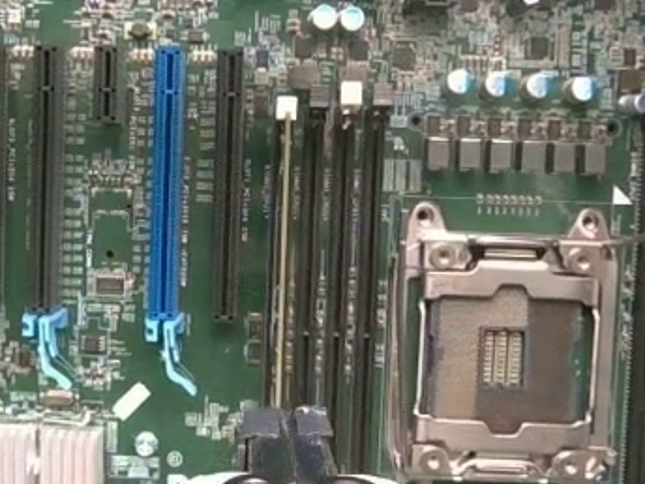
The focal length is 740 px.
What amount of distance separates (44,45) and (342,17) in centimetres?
9.8

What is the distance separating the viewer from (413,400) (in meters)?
0.262

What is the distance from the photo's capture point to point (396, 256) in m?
0.255

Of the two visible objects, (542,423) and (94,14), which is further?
(542,423)

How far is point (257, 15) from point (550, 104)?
0.104 meters

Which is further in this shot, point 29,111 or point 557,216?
point 557,216

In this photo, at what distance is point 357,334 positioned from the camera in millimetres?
258

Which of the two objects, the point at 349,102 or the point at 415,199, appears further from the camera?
the point at 415,199

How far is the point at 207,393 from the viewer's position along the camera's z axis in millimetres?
258

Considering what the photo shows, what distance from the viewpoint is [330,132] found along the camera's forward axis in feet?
0.819

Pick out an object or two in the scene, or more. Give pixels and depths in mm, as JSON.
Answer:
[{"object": "socket", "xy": [503, 334], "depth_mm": 263}]

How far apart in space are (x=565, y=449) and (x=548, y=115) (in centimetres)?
11.4

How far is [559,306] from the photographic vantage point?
0.263 metres

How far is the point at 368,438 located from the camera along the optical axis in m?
0.259

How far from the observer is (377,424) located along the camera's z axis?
0.263 meters

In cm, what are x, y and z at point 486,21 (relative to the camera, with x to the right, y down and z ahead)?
(5.5, -7.5, 25.3)

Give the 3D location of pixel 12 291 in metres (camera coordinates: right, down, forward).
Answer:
(-0.108, 0.018, 0.248)

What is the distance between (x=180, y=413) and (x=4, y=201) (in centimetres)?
9.5
